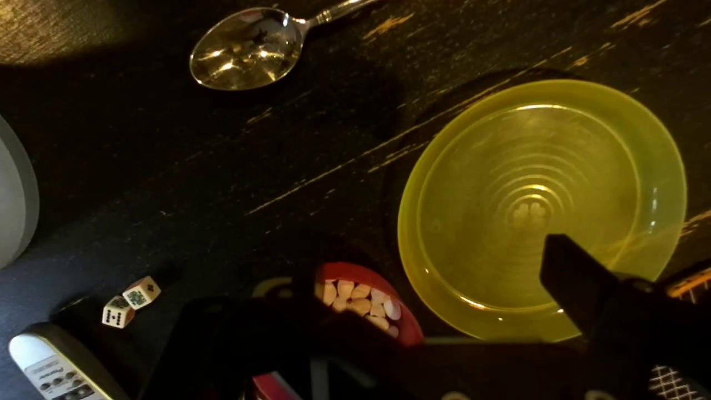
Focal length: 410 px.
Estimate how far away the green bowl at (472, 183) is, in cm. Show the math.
Real size ~ 18.7 cm
Edge pixels: (419, 296), (659, 121)
Size in pixels = sqrt((659 - 419)**2 + (296 - 121)**2) = 297 px
Depth = focal length * real size / size in pixels = 410 * 18.7 / 297 = 25.8 cm
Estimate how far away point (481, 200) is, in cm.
28.0
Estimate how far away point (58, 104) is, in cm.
26.7
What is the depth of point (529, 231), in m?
0.286
